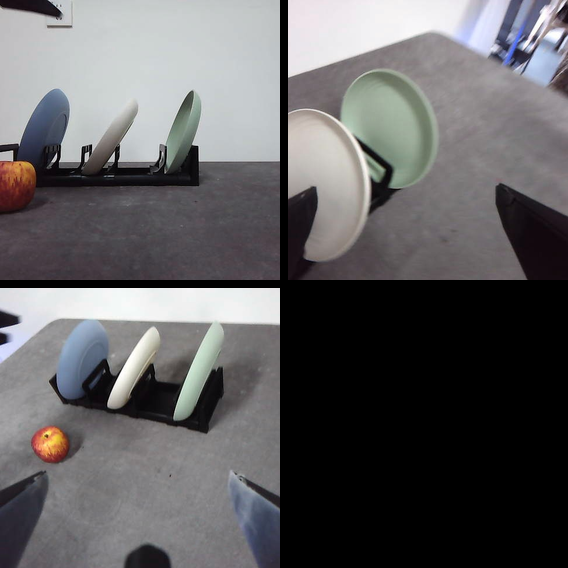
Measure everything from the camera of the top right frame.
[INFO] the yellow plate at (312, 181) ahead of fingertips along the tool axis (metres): 0.230
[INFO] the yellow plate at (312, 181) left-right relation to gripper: left
